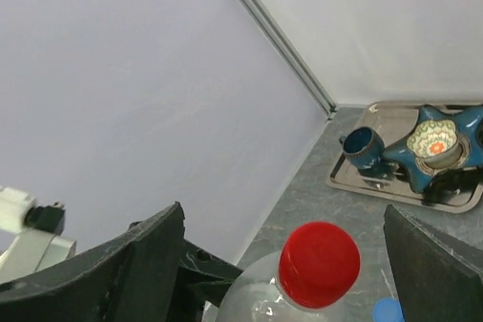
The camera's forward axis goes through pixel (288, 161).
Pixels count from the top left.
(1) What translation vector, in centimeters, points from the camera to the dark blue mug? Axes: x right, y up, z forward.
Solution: (16.6, 3.2, 82.7)
